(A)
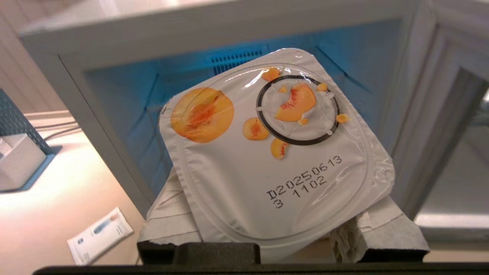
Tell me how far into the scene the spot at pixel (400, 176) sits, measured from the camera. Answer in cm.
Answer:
28.7 cm
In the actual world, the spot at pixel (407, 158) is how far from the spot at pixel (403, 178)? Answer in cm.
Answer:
2.8 cm
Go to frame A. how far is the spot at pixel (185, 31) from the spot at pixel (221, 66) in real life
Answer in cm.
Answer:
23.8 cm
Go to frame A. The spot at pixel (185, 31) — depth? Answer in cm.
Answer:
21.1 cm
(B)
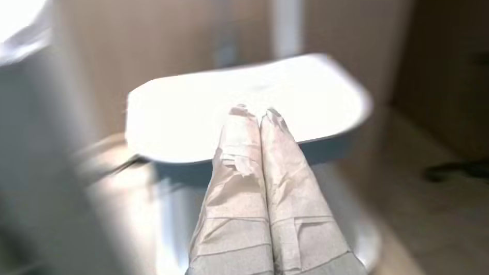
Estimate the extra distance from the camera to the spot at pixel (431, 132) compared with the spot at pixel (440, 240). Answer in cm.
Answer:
57.0 cm
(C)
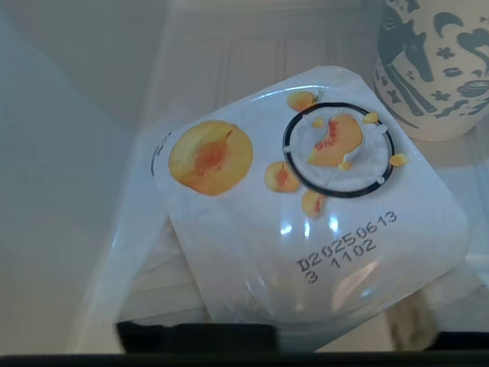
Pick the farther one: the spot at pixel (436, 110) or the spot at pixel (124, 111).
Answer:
The spot at pixel (124, 111)
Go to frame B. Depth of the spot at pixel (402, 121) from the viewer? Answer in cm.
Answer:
239.4 cm
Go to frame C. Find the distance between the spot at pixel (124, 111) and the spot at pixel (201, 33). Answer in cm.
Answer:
6.7 cm
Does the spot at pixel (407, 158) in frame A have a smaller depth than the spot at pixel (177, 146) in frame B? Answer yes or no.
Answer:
Yes
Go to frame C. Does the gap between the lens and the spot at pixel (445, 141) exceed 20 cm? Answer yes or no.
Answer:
No
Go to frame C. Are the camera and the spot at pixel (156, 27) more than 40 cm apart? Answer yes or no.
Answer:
No
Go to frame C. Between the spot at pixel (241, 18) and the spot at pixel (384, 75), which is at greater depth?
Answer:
The spot at pixel (241, 18)
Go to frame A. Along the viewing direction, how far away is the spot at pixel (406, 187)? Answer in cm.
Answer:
28.4 cm
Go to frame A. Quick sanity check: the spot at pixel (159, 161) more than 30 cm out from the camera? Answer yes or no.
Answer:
Yes
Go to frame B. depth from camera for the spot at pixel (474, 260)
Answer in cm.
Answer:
157.3 cm
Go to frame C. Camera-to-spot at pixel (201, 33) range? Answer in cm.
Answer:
18.9 cm
